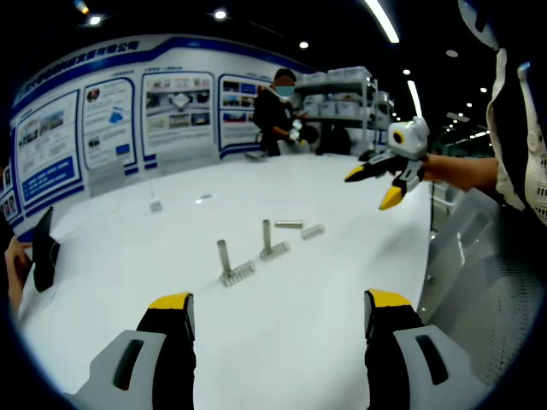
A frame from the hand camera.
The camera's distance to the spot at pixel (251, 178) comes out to 77.6 cm.
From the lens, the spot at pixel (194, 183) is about 72.1 cm away.
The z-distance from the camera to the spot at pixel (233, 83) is 201.5 cm.
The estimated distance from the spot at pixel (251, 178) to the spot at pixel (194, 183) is 25.3 cm.
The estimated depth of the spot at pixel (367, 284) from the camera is 21.9 cm.
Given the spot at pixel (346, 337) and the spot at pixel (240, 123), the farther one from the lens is the spot at pixel (240, 123).
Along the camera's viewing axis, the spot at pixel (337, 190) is 60.7 cm out.
